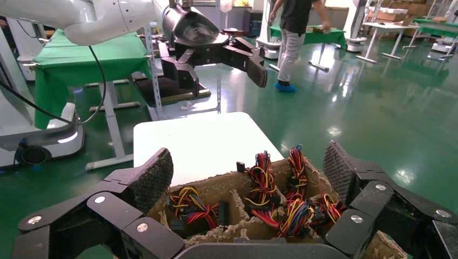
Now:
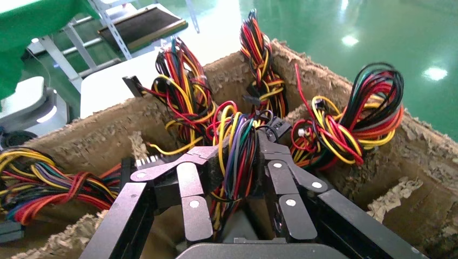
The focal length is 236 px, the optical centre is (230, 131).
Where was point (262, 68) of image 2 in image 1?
[299, 172]
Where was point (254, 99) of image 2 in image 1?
[293, 186]
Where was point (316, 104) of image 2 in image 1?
[325, 197]
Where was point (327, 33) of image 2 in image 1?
[317, 126]
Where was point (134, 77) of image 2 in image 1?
[244, 164]
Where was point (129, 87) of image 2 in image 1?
[237, 167]
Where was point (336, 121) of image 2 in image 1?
[333, 206]
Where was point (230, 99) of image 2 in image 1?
[278, 181]
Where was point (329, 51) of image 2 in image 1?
[316, 142]
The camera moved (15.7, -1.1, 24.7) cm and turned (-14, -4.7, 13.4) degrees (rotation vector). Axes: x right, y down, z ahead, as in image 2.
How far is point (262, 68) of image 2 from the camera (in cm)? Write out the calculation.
In image 1: (299, 172)
Lens distortion: small
Without the rotation = (299, 172) rotated by (14, 4.7, -13.4) degrees = (321, 95)
Parallax in x = 321 - 262 = 59 px
Pixels from centre = 321 - 230 = 91 px
Depth = (focal length · move right - pixels from centre · move ahead) / parallax = (236 · 15.7 - 91 · 24.7) / 59 = (3705.2 - 2247.7) / 59 = 1457.5 / 59 = 24.7 cm
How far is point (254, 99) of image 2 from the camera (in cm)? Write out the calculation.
In image 1: (293, 186)
Lens distortion: small
Without the rotation = (293, 186) rotated by (14, 4.7, -13.4) degrees = (317, 110)
Parallax in x = 317 - 254 = 63 px
Pixels from centre = 317 - 230 = 87 px
Depth = (focal length · move right - pixels from centre · move ahead) / parallax = (236 · 15.7 - 87 · 24.7) / 63 = (3705.2 - 2148.9) / 63 = 1556.3 / 63 = 24.7 cm
